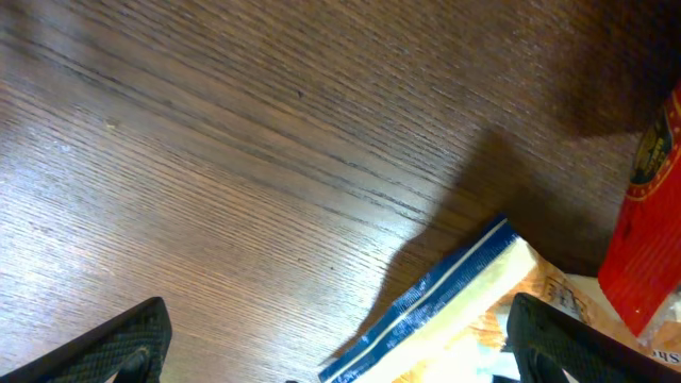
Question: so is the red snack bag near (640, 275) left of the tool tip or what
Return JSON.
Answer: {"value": false}

